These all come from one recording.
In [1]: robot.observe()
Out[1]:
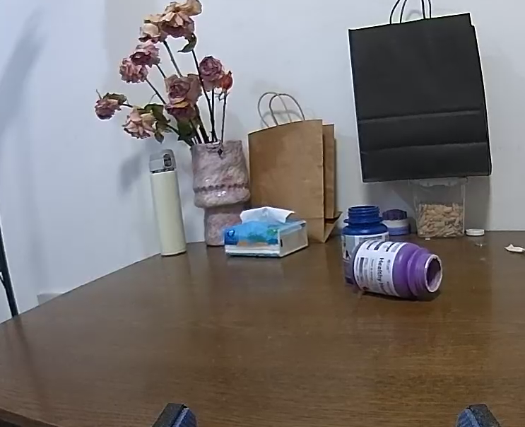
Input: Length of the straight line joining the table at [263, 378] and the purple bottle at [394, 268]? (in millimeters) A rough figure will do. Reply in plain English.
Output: Roughly 214 mm in a straight line.
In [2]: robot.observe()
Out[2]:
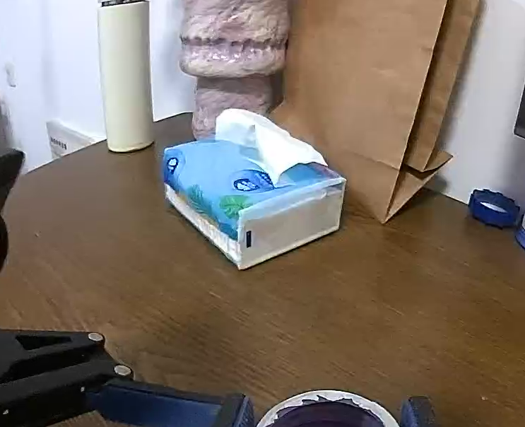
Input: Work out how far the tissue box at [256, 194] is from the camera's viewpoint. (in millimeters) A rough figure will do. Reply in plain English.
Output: That's 319 mm.
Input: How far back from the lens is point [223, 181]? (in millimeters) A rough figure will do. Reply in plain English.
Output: Estimated at 336 mm.
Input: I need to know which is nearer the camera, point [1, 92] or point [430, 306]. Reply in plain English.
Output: Point [430, 306] is closer to the camera.
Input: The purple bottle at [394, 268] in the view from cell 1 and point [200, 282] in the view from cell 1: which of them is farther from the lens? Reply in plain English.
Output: I think point [200, 282] in the view from cell 1.
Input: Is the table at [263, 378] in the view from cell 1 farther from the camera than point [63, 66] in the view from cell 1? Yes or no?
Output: No
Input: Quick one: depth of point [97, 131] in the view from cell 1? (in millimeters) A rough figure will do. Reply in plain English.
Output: It's 1253 mm away.
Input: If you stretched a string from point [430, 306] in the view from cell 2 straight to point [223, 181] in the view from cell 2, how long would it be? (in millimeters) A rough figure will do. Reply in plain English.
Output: Estimated: 181 mm.
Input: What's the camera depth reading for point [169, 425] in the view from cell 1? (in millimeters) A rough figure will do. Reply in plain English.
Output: Around 95 mm.
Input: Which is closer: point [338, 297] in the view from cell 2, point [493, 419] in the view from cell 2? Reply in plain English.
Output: Point [493, 419] in the view from cell 2, I think.
